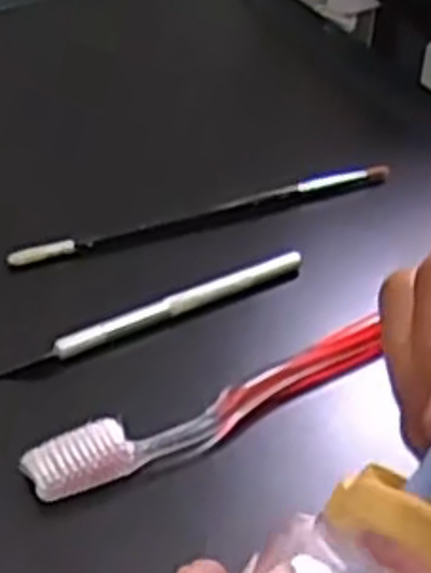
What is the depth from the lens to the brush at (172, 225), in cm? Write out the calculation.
Edge pixels: (7, 263), (388, 172)
Actual span across the view ≈ 18.5 cm
Span in the image = √((388 − 7)² + (263 − 172)²) = 392 px
Focal length ≈ 1070 px
Distance from the camera = focal length × actual span ÷ span in the image = 1070 × 18.5 ÷ 392 = 50.5 cm
